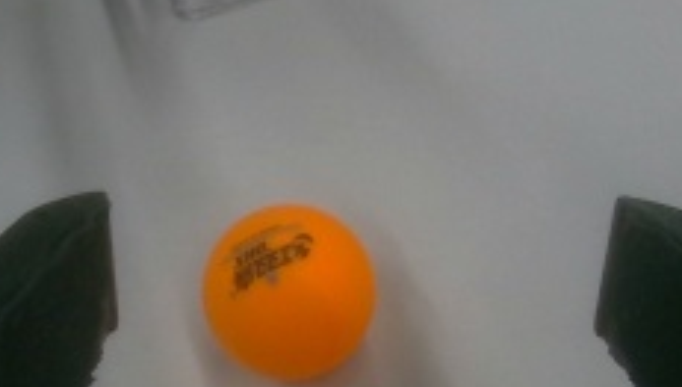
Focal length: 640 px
Looking at this photo, what's the depth of the ball? I need it in cm. Digits only.
Answer: 13.0
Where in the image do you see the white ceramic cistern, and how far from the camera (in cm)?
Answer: No white ceramic cistern in this image
Give the depth of the point at column 479, row 228 relative to the camera. I need it in cm. Digits only.
Answer: 18.3
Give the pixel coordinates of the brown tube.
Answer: Brown tube not visible
